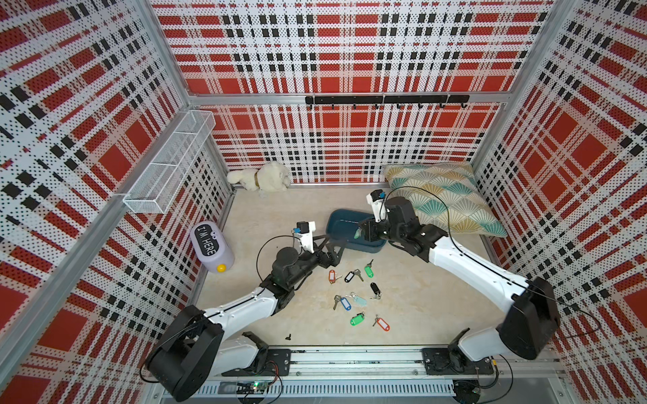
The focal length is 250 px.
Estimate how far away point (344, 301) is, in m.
0.870
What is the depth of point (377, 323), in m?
0.824
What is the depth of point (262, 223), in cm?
109.8
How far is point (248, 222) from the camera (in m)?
1.103
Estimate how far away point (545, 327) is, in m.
0.442
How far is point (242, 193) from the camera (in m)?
1.211
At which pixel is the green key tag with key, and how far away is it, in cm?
(367, 268), 95.1 cm
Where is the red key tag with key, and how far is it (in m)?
(381, 322), 0.820 m
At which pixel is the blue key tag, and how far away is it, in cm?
(346, 306), 86.1 cm
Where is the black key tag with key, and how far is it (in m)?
(373, 287), 0.902 m
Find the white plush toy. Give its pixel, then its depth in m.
(272, 176), 1.136 m
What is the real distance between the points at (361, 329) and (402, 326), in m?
0.139
